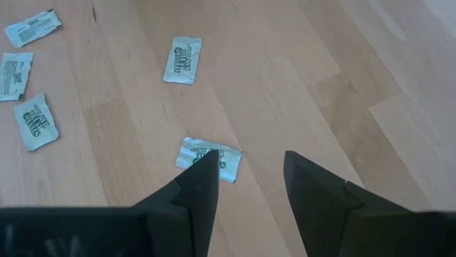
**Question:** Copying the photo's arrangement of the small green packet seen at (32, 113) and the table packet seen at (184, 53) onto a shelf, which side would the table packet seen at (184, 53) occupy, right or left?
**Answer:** Right

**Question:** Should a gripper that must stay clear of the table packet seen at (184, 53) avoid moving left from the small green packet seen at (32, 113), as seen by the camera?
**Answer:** No

